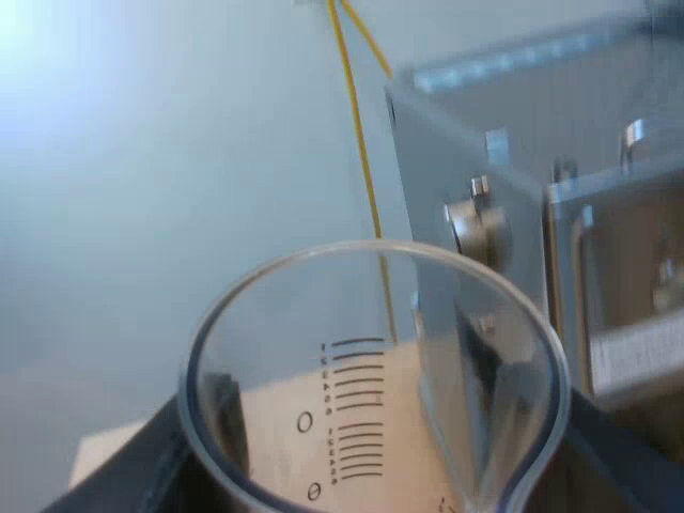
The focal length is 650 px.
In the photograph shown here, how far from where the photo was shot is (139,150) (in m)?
1.063

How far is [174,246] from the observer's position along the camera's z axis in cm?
110.6

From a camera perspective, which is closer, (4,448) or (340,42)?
(340,42)

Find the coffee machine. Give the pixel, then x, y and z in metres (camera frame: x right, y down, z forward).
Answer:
(470, 160), at (0.057, -0.053, 0.307)

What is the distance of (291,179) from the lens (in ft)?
3.637

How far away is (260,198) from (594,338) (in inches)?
35.54

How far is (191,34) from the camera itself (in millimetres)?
1025

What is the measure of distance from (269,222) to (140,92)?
291mm

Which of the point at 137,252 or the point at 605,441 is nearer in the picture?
the point at 605,441

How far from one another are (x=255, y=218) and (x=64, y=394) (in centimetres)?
46.8

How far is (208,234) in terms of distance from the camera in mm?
1109

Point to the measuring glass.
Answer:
[363, 395]

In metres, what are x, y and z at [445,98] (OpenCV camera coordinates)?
(0.058, -0.106, 0.397)

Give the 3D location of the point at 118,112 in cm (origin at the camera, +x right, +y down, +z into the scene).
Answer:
(-37.1, -25.6, 104.2)

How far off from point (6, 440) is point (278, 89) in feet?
2.608

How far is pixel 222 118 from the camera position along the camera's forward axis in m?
1.068

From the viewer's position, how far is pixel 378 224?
115.1 centimetres

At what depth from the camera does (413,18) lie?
1058mm

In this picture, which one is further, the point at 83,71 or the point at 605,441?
the point at 83,71
